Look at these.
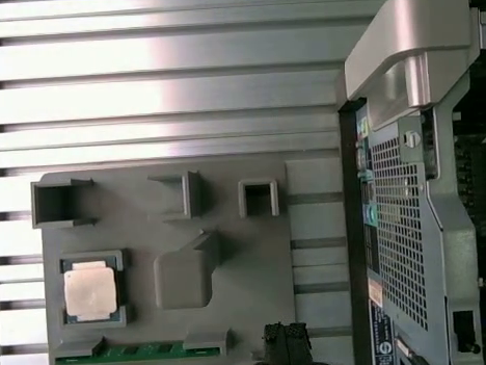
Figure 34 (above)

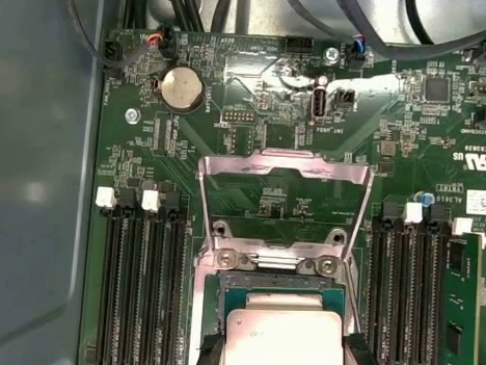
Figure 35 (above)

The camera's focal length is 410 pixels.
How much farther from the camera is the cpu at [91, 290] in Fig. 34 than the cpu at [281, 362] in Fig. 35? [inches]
8.0 inches
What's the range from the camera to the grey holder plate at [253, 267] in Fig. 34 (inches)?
14.3 inches
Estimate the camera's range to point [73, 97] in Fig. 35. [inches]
7.1 inches
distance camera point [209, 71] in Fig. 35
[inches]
7.9 inches
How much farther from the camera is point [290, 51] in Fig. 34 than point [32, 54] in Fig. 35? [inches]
8.7 inches
